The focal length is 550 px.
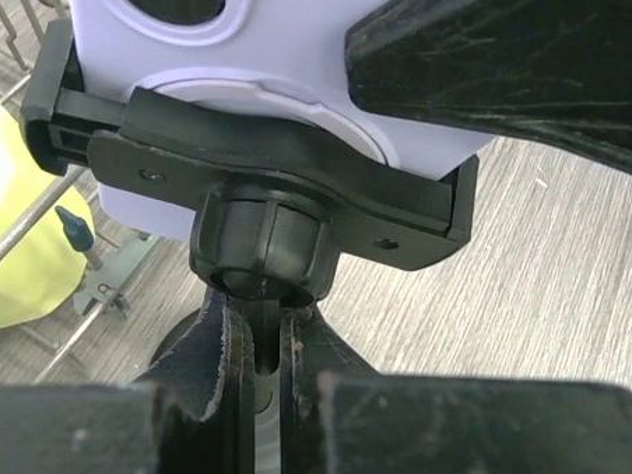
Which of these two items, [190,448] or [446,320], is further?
[446,320]

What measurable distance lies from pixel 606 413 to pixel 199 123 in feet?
0.258

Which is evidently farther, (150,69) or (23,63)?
(23,63)

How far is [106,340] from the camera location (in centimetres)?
28.8

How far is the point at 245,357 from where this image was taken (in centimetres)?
9.2

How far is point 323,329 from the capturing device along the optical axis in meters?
0.106

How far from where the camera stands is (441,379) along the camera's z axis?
0.036 metres

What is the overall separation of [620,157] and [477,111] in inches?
0.78

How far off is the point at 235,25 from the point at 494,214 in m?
0.308

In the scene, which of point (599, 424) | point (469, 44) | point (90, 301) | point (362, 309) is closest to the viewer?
point (599, 424)

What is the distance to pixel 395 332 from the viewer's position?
31.5 cm

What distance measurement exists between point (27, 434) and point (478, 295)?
323mm

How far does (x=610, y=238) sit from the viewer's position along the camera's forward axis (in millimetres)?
364

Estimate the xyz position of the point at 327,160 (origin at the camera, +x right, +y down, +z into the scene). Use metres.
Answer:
(0.002, -0.014, 0.101)

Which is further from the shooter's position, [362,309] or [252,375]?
[362,309]

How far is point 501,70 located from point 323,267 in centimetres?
5.2

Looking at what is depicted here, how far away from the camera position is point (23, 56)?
352 mm

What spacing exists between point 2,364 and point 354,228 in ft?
0.803

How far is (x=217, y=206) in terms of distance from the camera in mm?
101

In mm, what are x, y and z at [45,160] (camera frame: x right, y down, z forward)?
(-53, -15, 104)

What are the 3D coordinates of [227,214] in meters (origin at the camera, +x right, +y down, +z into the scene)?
(-0.016, -0.004, 0.101)

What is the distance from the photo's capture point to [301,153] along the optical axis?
0.323 feet

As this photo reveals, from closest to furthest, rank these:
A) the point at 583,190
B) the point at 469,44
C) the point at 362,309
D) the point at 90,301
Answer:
the point at 469,44
the point at 90,301
the point at 362,309
the point at 583,190
